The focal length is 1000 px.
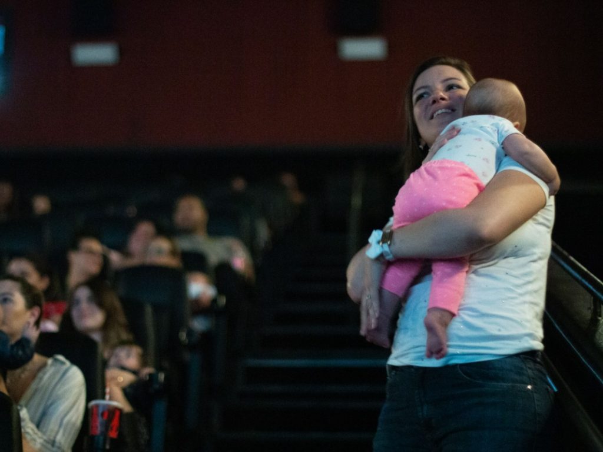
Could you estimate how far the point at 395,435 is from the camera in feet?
5.09

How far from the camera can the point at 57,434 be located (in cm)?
276

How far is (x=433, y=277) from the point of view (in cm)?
156

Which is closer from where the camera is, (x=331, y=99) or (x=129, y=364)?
(x=129, y=364)

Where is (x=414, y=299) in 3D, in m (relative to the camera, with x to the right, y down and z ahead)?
(0.19, 0.12, 1.63)

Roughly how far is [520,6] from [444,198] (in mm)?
8551

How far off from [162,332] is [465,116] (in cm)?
294

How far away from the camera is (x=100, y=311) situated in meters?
3.97

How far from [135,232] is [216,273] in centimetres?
59

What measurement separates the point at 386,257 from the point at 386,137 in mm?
8407

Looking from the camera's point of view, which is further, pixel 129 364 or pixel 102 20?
pixel 102 20

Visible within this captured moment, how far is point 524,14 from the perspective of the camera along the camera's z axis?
9641 mm

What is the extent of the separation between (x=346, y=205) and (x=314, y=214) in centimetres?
31

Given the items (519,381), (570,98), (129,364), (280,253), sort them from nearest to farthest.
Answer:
(519,381), (129,364), (280,253), (570,98)

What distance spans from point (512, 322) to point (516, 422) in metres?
0.16

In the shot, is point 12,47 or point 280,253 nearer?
point 280,253

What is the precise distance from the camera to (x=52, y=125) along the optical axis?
1031 centimetres

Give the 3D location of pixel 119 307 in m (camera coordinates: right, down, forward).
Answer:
(-0.73, 0.33, 4.04)

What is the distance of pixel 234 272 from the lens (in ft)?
18.1

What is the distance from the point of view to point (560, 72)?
9.68m

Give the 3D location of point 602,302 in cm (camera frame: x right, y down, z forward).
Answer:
(57, 15, 189)

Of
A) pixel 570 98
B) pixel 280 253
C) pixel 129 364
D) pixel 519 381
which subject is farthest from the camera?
pixel 570 98

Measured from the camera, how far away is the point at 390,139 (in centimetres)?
994
